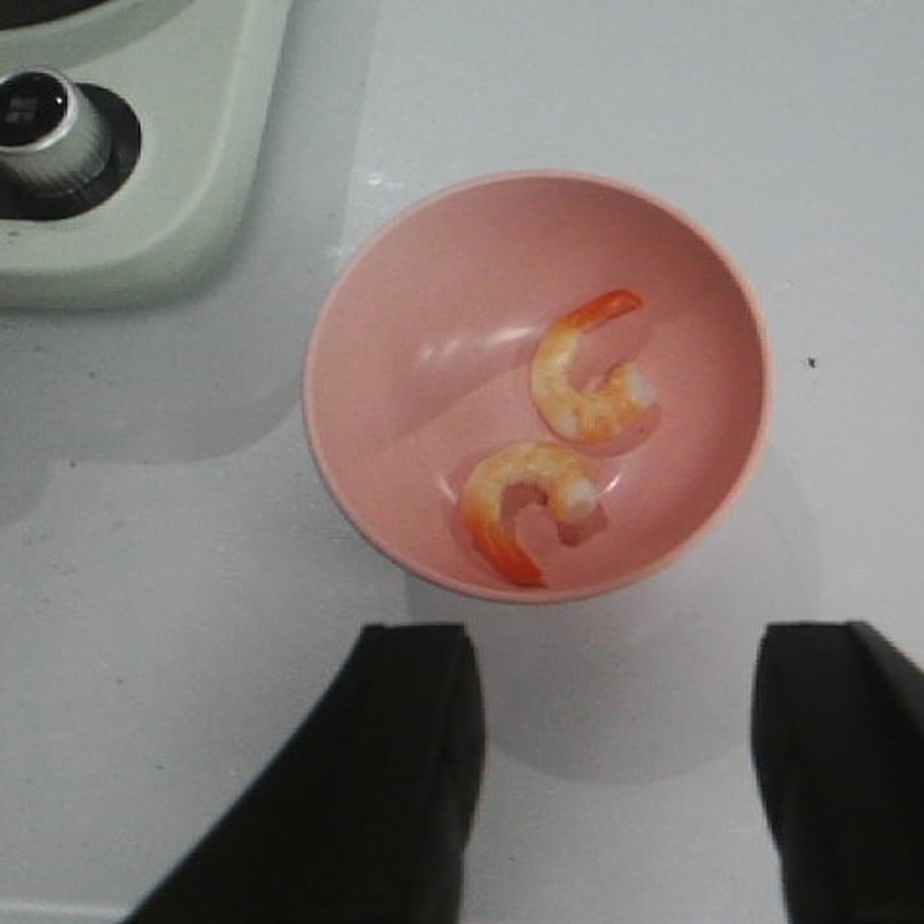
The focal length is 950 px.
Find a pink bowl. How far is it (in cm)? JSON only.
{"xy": [436, 316], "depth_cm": 31.3}
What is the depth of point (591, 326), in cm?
32.5
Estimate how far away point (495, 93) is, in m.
0.38
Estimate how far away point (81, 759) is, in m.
0.29
